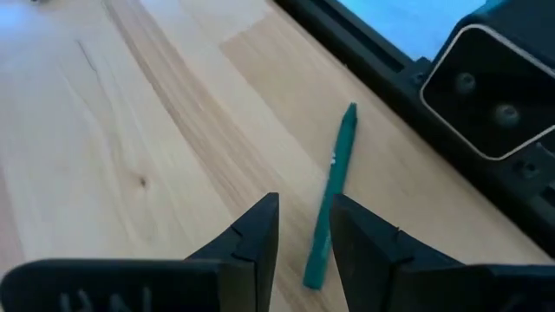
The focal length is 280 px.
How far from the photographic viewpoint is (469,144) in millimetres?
115

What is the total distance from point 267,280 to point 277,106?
98mm

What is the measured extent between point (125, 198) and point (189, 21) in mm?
122

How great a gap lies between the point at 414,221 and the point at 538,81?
6.5 cm

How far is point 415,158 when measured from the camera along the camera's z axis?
0.13 metres

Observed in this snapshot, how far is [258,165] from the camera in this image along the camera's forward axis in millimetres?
139

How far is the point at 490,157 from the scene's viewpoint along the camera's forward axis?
110 mm

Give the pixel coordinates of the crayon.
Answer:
(328, 198)

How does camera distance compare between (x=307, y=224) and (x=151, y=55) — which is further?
(x=151, y=55)

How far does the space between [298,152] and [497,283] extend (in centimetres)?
10.8

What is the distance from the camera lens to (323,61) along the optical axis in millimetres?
160

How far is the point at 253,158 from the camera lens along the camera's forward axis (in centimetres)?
14.1

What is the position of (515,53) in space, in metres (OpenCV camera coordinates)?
(0.071, -0.032, 0.084)

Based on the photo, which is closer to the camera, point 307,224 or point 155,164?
point 307,224

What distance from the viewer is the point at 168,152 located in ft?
0.49

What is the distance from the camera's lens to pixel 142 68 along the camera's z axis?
0.17 m

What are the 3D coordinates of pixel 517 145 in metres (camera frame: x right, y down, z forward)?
(0.084, -0.005, 0.098)

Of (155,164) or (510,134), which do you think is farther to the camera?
(155,164)
